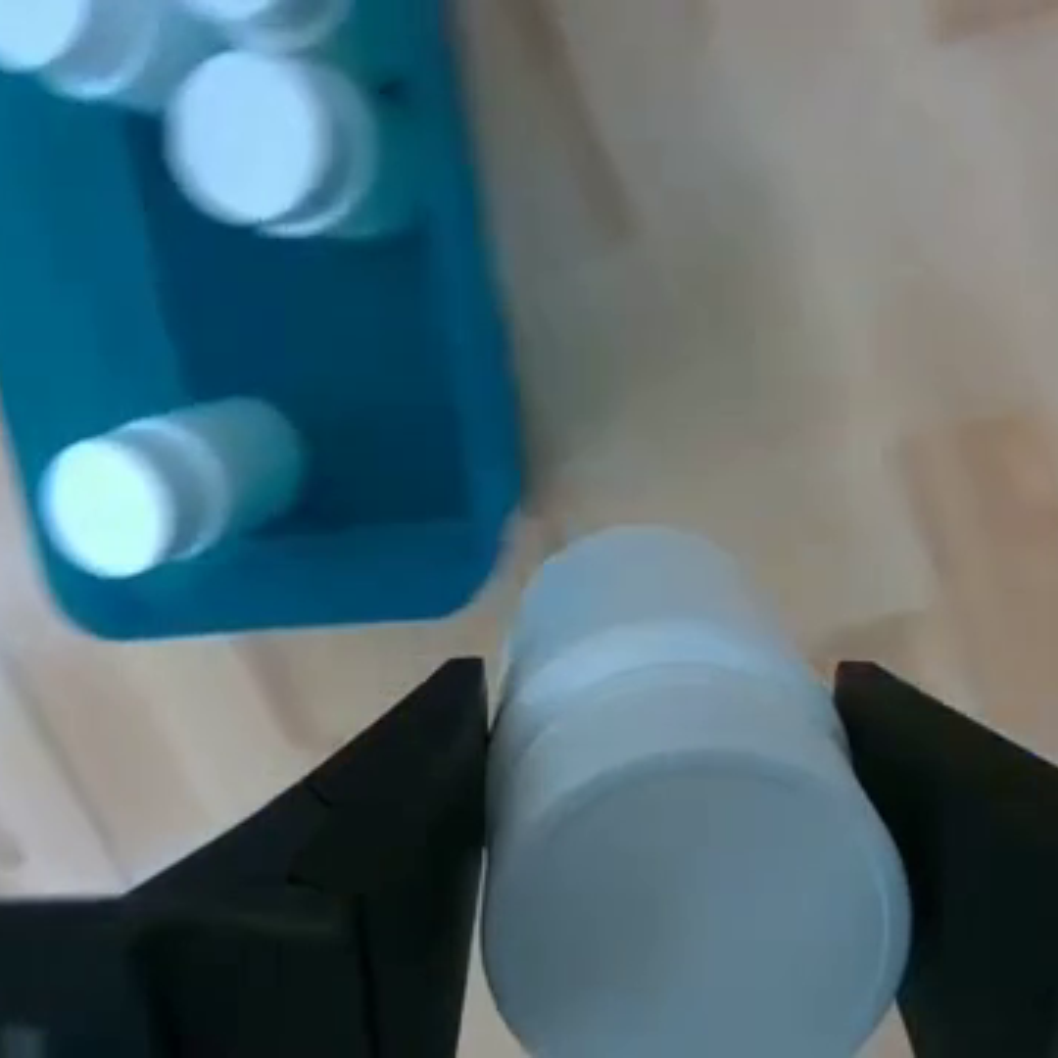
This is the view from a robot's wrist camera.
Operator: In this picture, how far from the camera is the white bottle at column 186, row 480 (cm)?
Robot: roughly 24.0 cm
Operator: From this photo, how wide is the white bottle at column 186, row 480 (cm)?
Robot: roughly 3.7 cm
